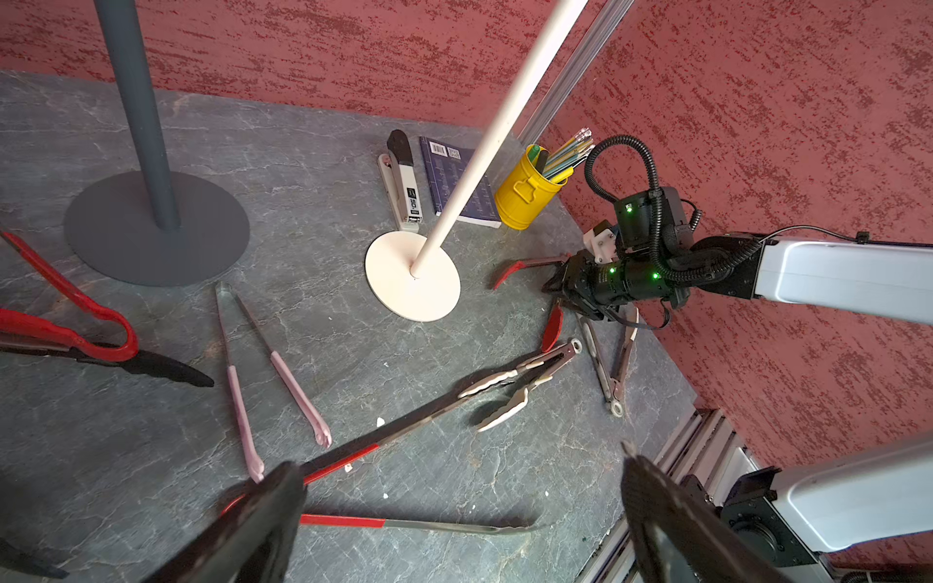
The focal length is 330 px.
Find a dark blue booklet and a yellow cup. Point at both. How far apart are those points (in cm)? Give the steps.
Dark blue booklet: at (445, 159), depth ≈ 63.0 cm
Yellow cup: at (526, 191), depth ≈ 57.7 cm
Gap in the image plane ≈ 16.3 cm
Depth gap = 63.0 - 57.7 = 5.3 cm
Distance = √(gap in the image plane² + depth gap²) = √(16.3² + 5.3²) = 17.1 cm
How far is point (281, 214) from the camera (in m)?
0.41
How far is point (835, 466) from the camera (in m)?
0.32
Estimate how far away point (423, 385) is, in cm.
38.7
